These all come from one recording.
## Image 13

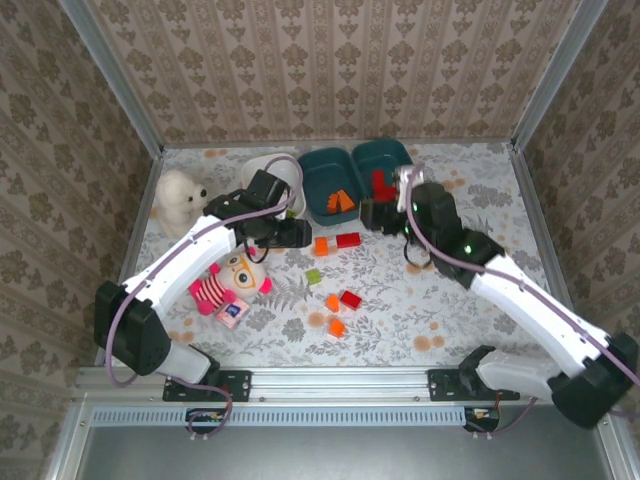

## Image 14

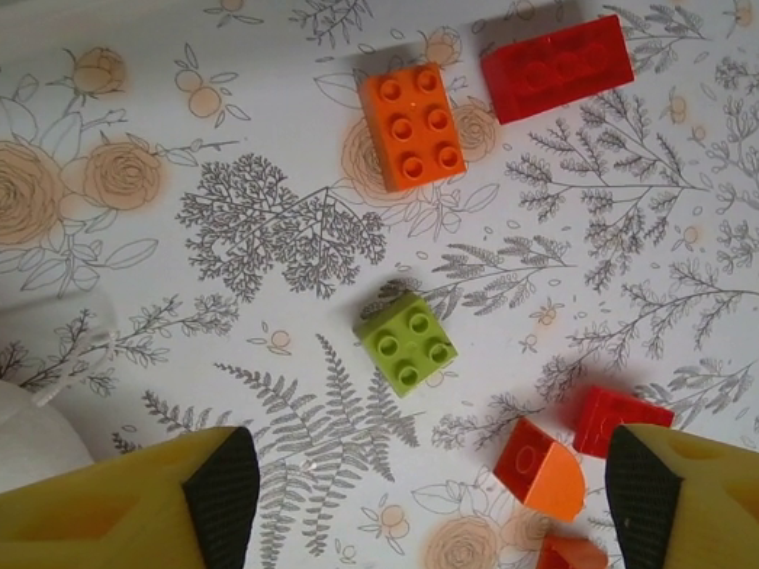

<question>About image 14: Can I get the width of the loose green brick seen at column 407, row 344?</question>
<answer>Somewhere near 32 millimeters.</answer>
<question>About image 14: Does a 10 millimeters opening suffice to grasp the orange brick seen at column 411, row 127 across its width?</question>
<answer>Nope</answer>
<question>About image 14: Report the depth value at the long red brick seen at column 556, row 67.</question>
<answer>That's 248 millimeters.</answer>
